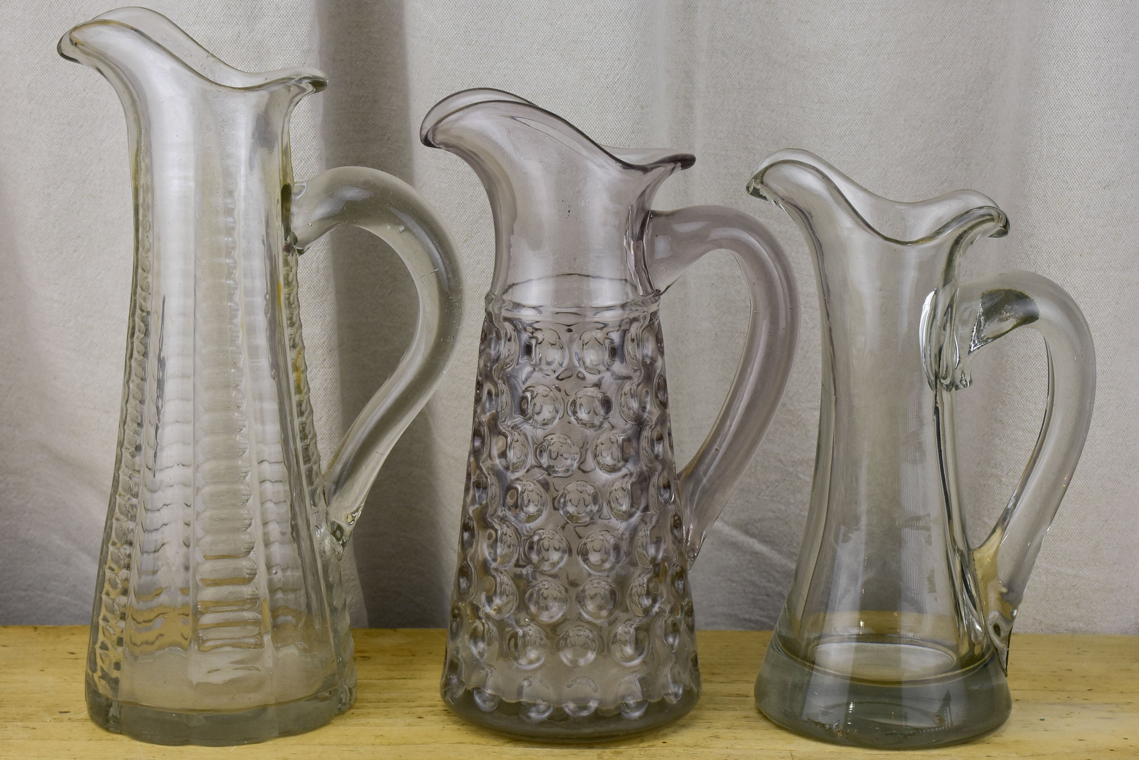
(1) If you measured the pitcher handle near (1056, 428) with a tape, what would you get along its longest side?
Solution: The span of the pitcher handle near (1056, 428) along its longest direction is 15.9 cm.
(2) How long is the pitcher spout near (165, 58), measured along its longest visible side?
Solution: The overall length of the pitcher spout near (165, 58) works out to 10.4 cm.
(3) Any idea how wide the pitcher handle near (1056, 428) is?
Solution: The estimated width of the pitcher handle near (1056, 428) is 5.7 cm.
